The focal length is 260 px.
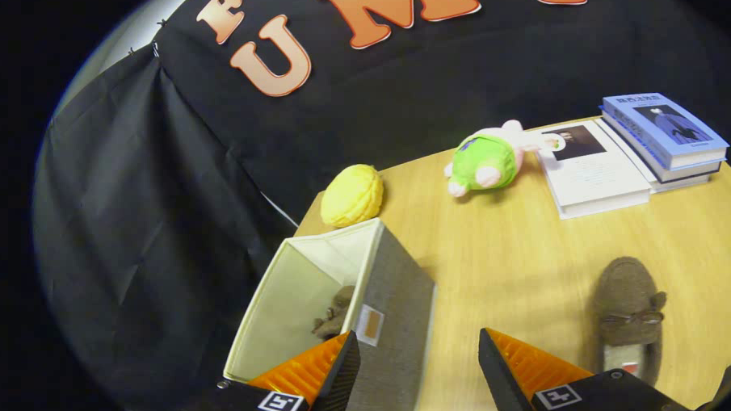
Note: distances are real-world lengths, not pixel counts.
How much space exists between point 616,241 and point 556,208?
0.122 metres

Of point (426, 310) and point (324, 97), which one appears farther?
point (324, 97)

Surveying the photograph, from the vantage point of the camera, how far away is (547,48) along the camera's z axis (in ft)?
1.384

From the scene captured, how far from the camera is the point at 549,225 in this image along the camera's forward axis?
0.329 meters

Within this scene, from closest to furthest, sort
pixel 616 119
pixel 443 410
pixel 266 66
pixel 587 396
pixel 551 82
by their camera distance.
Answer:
pixel 587 396, pixel 443 410, pixel 616 119, pixel 551 82, pixel 266 66

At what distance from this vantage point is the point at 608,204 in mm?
269

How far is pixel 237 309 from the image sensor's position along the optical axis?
81.3 cm

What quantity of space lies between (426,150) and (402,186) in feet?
0.627

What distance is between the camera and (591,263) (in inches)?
9.56

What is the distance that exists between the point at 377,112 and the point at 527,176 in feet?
1.541

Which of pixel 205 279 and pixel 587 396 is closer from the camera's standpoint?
pixel 587 396

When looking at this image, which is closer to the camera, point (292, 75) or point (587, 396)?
point (587, 396)

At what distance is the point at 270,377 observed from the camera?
0.087 m

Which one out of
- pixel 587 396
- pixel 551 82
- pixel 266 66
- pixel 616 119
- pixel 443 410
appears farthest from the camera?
pixel 266 66

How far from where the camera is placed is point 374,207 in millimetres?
587

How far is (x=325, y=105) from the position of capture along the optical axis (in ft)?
2.497

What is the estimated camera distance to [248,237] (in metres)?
0.934

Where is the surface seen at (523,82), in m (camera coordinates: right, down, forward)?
(0.376, -0.372, 0.515)

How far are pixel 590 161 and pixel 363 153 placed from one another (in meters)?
0.645

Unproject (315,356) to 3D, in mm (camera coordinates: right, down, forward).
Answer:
(-29, 84, 110)

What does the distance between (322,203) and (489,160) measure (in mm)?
372

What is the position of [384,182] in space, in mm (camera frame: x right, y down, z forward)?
(51, -71, 715)

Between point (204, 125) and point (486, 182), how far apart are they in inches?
42.30
